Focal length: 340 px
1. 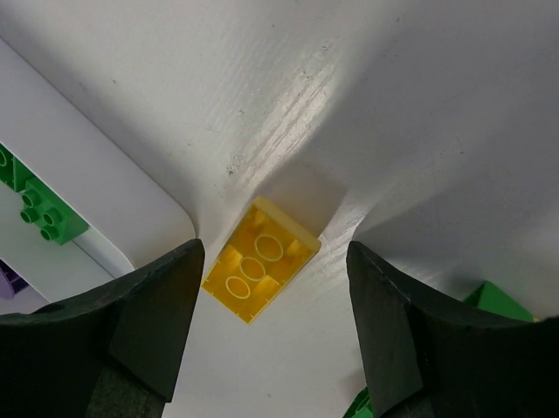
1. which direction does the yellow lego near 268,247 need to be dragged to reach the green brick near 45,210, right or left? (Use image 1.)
left
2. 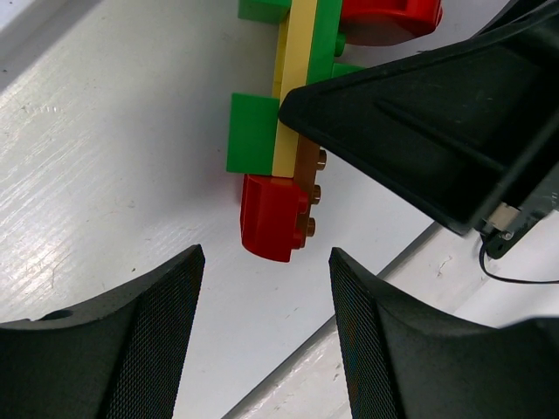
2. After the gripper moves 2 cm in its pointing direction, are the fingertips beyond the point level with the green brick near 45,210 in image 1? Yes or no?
No
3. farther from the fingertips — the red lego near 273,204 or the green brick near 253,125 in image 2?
green brick
